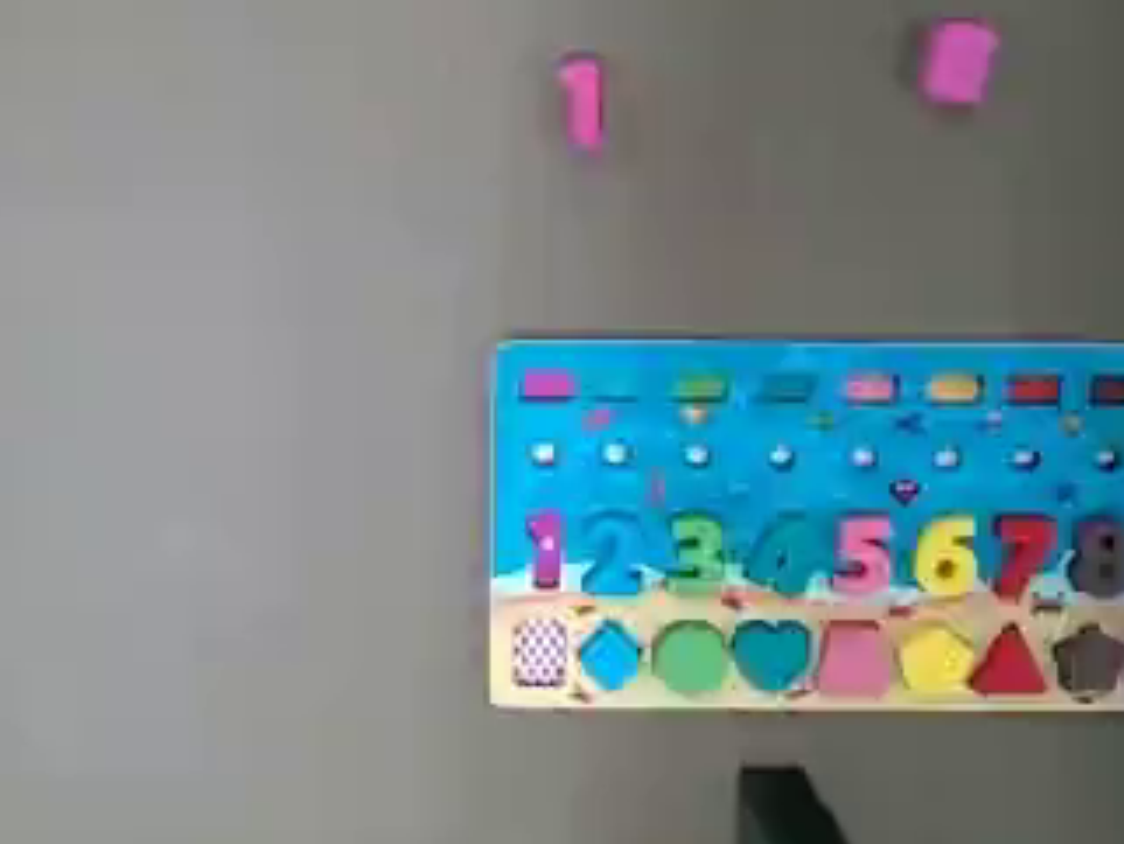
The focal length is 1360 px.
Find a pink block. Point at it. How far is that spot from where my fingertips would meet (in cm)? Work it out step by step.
Where the fingertips would meet: pixel (347, 786), depth ≈ 15.6 cm
Pink block: pixel (957, 64), depth ≈ 58.5 cm
Forward = object depth - fingertip depth = 58.5 - 15.6 = 42.9 cm
Right of the fingertips ≈ 24.1 cm
Down from the fingertips ≈ -17.2 cm
Distance = √(forward² + right² + down²) = √(42.9² + 24.1² + (-17.2)²) = 52.1 cm
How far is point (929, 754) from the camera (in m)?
0.65
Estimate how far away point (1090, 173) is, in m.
0.60
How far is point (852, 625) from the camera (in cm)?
64.0
